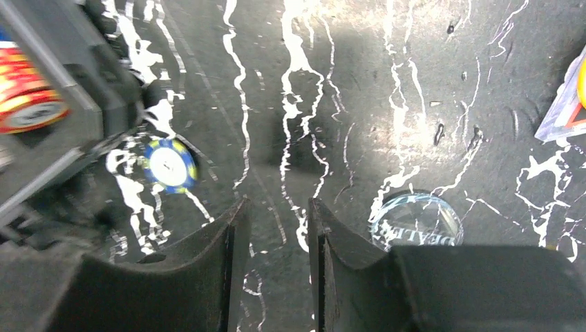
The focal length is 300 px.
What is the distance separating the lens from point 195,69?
184 mm

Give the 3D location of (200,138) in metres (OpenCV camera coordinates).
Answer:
(-0.063, -0.020, 0.201)

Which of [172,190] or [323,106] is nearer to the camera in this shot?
[323,106]

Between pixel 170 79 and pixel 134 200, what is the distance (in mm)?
100

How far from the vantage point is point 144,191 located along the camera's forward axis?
225 mm

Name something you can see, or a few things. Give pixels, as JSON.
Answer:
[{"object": "clear round dealer button", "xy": [414, 220]}]

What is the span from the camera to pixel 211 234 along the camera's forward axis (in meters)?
0.095

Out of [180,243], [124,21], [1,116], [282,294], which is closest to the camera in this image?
[180,243]

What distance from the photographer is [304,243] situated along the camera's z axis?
0.727ft

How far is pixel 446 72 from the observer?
0.164m

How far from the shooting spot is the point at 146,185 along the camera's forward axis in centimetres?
22.2

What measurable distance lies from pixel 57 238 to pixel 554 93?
0.344 m

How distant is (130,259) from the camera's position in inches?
9.99

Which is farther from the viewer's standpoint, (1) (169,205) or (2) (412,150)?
(1) (169,205)

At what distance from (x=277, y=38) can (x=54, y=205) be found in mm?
184

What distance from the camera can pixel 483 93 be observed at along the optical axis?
16.5 cm

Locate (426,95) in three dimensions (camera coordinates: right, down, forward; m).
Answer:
(0.076, -0.042, 0.170)

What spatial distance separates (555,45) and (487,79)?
33 mm
